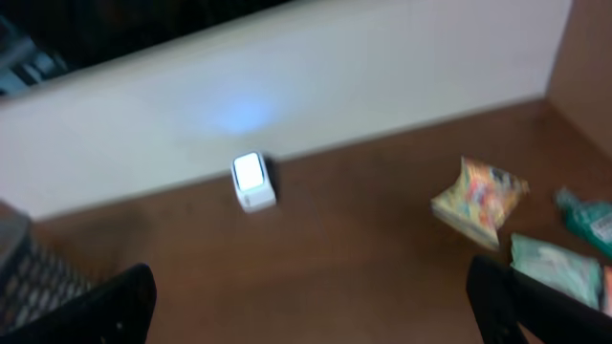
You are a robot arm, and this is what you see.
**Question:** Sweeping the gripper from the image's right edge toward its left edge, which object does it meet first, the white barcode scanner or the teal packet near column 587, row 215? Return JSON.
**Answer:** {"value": "the teal packet"}

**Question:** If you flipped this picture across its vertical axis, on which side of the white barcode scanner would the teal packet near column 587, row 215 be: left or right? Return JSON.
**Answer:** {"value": "left"}

